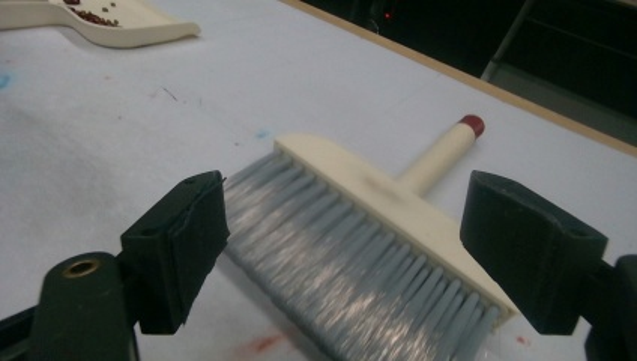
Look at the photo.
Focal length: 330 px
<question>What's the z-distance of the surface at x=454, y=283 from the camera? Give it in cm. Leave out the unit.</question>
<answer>15.7</answer>
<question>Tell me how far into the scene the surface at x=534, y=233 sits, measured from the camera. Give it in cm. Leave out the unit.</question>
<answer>7.2</answer>
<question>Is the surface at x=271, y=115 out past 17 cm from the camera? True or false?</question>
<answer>true</answer>
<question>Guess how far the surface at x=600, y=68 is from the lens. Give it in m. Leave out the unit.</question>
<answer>1.283</answer>
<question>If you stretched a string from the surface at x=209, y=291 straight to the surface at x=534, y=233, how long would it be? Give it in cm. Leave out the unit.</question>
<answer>13.4</answer>
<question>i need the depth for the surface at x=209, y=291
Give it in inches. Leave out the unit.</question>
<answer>6.0</answer>
